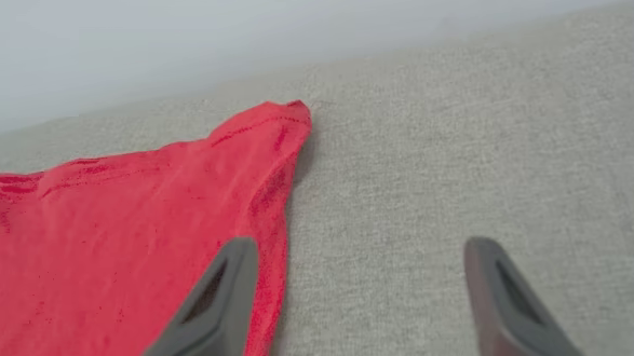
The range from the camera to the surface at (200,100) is 0.40 meters.
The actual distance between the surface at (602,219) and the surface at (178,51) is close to 0.49 meters.
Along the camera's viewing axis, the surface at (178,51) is 0.59 meters out.
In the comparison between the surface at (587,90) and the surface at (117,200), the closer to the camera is the surface at (587,90).
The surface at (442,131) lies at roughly 0.28 meters from the camera.
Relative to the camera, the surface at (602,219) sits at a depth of 0.21 meters.
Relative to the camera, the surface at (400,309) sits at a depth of 0.21 meters.
